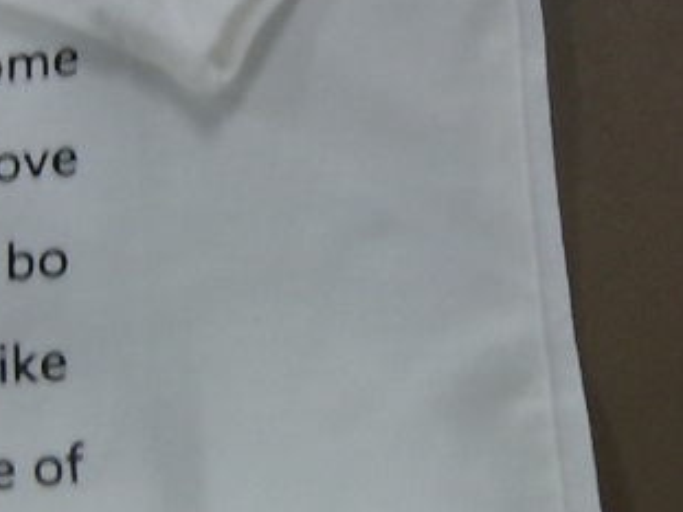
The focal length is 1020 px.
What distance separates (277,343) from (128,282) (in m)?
0.036

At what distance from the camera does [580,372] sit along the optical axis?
0.200 metres

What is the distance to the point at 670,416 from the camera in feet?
0.641

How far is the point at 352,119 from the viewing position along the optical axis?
21.5 centimetres

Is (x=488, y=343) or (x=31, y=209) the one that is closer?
(x=488, y=343)

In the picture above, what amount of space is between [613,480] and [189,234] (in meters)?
0.102

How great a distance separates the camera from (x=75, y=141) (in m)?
0.228

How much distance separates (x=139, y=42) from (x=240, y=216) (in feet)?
0.146

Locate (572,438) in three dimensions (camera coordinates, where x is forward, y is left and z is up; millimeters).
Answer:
(197, -45, -36)

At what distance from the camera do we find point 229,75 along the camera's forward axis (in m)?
0.220

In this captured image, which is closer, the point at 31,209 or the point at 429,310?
the point at 429,310

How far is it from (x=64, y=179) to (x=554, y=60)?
10.9 centimetres

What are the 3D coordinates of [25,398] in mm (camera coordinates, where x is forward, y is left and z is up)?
(224, 68, -31)

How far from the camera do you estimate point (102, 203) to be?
0.738 feet

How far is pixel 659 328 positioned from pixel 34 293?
0.133 m

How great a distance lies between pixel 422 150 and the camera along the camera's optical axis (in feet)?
0.691

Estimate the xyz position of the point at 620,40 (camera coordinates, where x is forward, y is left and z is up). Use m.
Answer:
(0.205, -0.057, 0.044)

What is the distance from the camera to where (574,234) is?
0.667 feet

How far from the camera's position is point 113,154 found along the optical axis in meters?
0.226

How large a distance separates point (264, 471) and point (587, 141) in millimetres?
95
